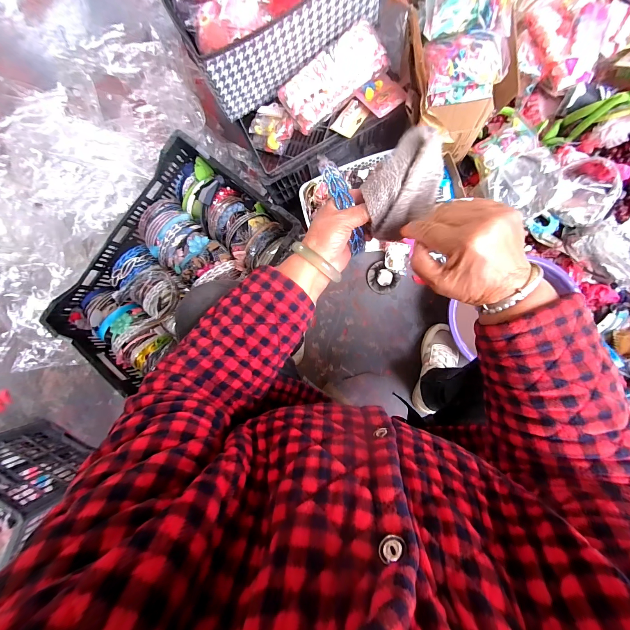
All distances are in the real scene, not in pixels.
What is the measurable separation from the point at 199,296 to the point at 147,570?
0.982 ft

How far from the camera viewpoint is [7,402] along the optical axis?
3.437ft

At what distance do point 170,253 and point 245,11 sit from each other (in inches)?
20.03

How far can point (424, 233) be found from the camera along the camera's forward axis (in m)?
0.257

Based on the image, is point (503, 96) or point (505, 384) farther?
point (503, 96)

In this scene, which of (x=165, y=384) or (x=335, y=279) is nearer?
(x=165, y=384)

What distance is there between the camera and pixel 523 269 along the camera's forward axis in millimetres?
245

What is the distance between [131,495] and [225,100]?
74.4 cm

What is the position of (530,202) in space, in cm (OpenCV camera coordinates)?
(53.2, -27.7, 67.4)

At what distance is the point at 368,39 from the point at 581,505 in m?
0.803

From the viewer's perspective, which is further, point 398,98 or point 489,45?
point 398,98

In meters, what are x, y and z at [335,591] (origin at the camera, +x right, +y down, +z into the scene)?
(0.010, 0.139, 0.135)

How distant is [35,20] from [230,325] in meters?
1.646

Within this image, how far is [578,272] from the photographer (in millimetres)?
649

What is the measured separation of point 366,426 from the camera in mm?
266

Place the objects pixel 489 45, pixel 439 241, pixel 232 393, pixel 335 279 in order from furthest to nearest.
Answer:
pixel 489 45
pixel 335 279
pixel 232 393
pixel 439 241

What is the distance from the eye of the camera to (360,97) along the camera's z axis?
24.93 inches

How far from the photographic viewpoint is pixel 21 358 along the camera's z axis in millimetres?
965

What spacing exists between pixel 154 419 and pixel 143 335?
59.1 cm

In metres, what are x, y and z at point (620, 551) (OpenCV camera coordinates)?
(0.199, 0.154, 0.177)

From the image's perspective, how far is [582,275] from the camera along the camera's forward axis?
0.646m

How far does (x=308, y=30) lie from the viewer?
1.774ft

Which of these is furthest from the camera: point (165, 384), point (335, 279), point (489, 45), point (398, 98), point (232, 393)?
point (398, 98)
